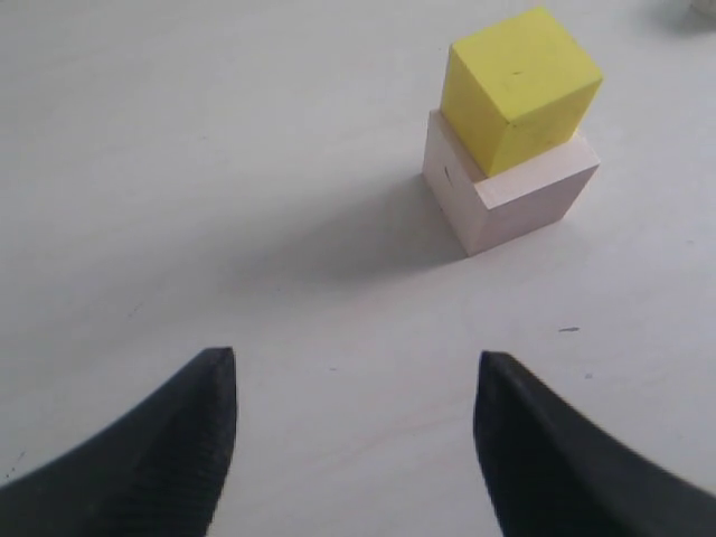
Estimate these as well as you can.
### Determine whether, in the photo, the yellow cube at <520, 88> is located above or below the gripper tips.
above

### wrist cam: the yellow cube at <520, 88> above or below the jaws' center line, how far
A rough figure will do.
up 2 inches

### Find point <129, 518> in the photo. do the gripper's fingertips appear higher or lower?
higher

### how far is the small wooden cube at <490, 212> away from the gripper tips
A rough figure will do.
approximately 9 inches

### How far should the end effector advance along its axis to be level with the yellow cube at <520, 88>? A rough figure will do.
approximately 8 inches

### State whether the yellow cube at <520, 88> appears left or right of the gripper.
right

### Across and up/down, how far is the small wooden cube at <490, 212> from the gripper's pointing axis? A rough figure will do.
right 3 inches, down 1 inch

